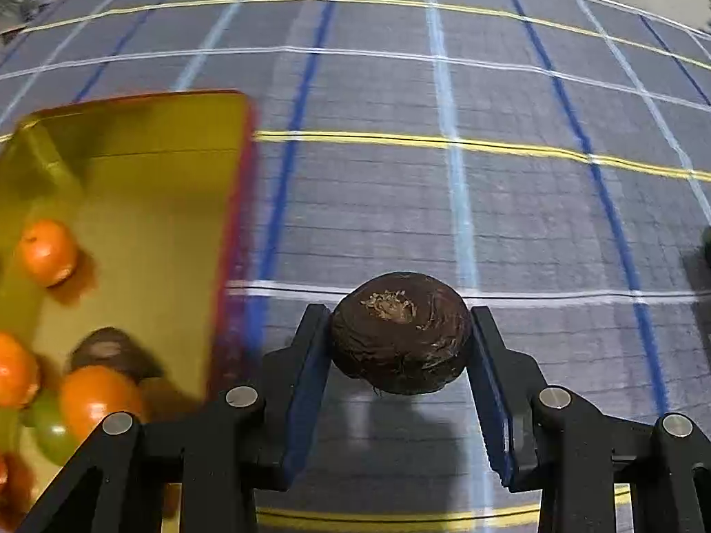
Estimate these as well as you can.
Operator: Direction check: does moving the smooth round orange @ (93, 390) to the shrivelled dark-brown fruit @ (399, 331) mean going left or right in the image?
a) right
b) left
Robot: a
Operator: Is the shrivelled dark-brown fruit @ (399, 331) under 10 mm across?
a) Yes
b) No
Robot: b
